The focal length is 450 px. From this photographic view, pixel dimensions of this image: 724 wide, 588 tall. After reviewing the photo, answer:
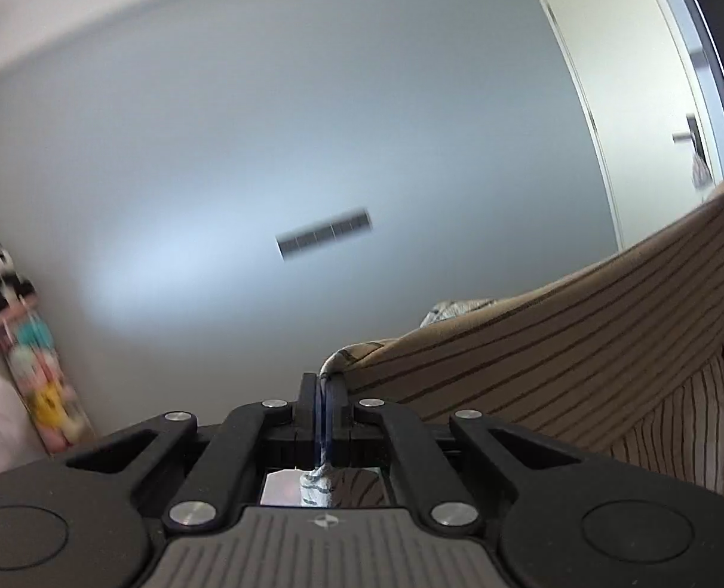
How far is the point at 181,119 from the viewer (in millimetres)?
1786

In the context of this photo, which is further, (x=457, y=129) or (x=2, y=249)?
(x=457, y=129)

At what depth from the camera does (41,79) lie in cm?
156.8

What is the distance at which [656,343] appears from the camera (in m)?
0.18

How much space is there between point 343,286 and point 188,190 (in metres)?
0.83

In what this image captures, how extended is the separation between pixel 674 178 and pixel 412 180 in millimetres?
1408

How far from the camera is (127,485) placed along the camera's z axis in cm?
6.1

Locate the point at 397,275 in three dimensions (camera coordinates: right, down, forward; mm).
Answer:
(168, -87, 2102)

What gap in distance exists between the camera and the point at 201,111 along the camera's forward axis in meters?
1.81

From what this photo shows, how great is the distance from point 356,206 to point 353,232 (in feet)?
0.39

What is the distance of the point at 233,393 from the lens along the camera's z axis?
6.504 feet

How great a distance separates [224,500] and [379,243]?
2.03 m

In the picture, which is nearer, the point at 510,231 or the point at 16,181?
the point at 16,181

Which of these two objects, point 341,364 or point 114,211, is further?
point 114,211

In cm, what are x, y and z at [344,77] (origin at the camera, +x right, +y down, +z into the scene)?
(-7.0, -102.3, 193.8)

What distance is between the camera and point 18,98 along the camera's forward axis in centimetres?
154.7

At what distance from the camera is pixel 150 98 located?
1735 millimetres

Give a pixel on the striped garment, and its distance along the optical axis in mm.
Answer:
(592, 351), 165 mm
